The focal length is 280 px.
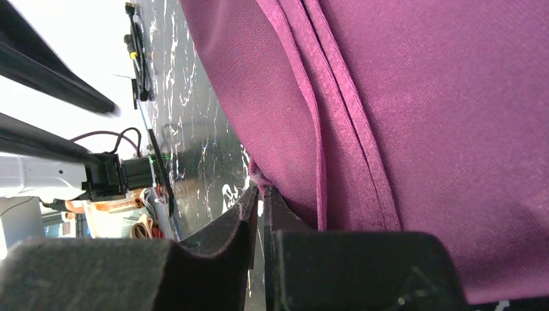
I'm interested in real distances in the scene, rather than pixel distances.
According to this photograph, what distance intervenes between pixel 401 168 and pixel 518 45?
38 millimetres

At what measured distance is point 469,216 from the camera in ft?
0.219

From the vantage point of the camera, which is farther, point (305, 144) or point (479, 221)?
point (305, 144)

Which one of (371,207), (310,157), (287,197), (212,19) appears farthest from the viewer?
(212,19)

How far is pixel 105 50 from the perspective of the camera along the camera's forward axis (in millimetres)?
633

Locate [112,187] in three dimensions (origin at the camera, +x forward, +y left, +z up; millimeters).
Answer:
(497, 290, -52)

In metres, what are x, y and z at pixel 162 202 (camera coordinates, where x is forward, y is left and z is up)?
(0.614, 0.246, -0.097)

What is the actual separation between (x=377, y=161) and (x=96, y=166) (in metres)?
0.528

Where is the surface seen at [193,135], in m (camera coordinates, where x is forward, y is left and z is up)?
(0.289, 0.084, 0.024)

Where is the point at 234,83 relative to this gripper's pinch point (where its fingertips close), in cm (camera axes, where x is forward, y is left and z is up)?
(0.7, 1.5, 5.9)

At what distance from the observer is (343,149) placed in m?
0.096

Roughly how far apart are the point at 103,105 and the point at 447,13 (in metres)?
0.121

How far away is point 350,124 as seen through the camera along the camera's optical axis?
0.092m

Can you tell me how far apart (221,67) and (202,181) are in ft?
0.514

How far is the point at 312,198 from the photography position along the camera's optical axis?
0.381 feet

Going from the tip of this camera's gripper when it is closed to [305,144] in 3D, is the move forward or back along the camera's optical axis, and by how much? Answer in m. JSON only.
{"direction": "back", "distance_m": 0.035}

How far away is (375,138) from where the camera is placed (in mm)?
86

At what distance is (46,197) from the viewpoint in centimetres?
43.8

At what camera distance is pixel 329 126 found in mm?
99

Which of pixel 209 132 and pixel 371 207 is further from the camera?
pixel 209 132

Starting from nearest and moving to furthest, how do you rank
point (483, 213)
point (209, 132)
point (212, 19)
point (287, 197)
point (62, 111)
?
point (483, 213), point (287, 197), point (212, 19), point (209, 132), point (62, 111)

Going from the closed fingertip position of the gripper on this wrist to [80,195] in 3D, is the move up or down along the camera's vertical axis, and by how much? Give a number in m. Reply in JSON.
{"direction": "down", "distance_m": 0.045}

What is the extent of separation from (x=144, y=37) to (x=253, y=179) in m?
0.440

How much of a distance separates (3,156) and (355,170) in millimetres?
488

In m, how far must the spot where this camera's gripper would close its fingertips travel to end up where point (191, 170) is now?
0.199

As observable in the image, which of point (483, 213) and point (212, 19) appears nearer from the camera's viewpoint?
point (483, 213)

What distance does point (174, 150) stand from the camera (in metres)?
0.398
